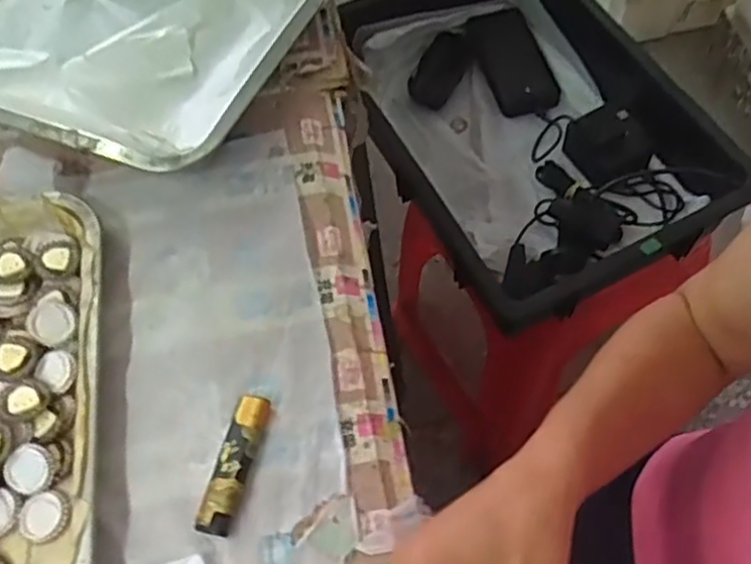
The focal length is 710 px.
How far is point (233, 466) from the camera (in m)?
0.400
